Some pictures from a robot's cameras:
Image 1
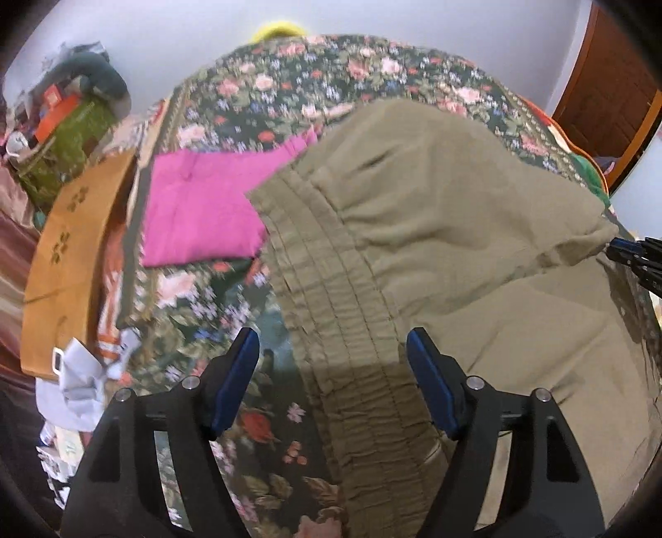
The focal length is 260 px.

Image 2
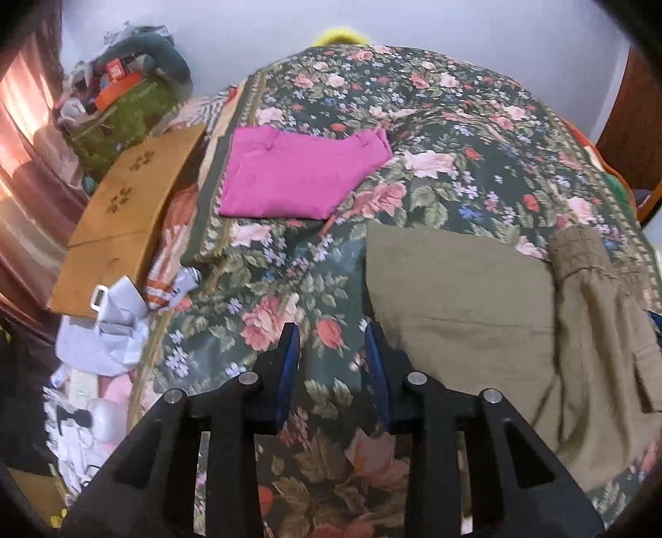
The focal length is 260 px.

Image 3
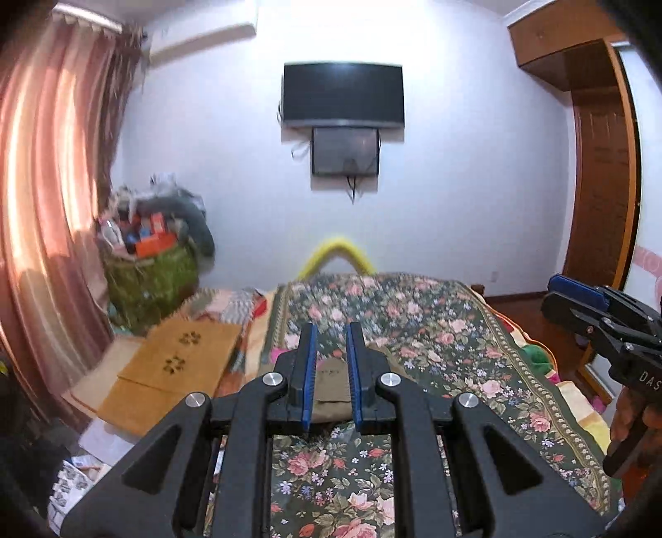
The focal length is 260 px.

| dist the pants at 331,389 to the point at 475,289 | 93.6 centimeters |
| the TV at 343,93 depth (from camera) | 125.3 centimeters |
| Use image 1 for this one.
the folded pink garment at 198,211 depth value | 27.1 centimeters |
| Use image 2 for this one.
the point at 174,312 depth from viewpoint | 21.4 centimeters |
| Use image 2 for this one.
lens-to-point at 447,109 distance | 32.1 centimeters |
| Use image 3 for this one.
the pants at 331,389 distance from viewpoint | 47.0 centimeters |
